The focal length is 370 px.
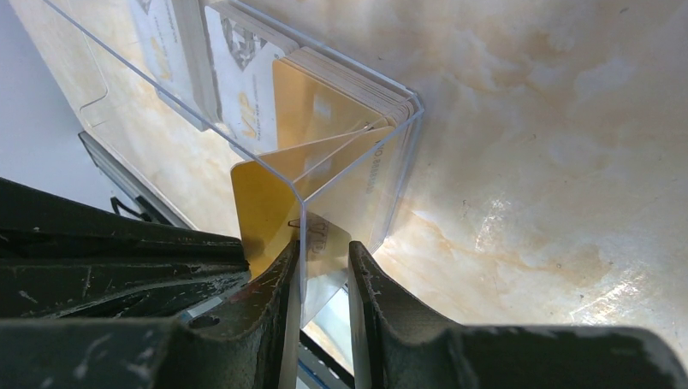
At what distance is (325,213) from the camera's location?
0.127m

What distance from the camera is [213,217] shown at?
0.386 m

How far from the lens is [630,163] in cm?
9.8

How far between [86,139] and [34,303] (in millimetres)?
713

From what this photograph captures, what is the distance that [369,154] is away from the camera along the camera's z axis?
0.125 m

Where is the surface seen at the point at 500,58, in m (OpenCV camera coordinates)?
(0.044, -0.039, 0.106)

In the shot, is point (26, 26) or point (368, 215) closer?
point (368, 215)

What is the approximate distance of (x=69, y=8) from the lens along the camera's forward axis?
1.079 ft

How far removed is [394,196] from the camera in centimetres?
16.5

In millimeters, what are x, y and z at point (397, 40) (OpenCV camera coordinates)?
(18, -52, 125)

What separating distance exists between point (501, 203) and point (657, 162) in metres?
0.046

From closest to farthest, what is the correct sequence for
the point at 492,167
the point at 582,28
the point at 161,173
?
the point at 582,28
the point at 492,167
the point at 161,173

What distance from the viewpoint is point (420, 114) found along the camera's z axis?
0.132 m

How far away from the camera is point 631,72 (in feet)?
0.288

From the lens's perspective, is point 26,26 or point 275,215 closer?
point 275,215

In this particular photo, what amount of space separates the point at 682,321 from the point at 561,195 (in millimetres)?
51

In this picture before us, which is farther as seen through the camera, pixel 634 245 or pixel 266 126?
pixel 266 126

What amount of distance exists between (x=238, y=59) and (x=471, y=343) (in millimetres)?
168

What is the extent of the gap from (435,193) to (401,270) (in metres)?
0.064

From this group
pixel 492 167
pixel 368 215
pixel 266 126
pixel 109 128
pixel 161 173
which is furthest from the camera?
pixel 109 128

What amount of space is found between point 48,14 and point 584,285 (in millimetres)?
525

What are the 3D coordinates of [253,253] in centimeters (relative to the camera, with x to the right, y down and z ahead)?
(-3.3, 2.1, 13.3)

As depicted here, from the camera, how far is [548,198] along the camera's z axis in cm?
11.9
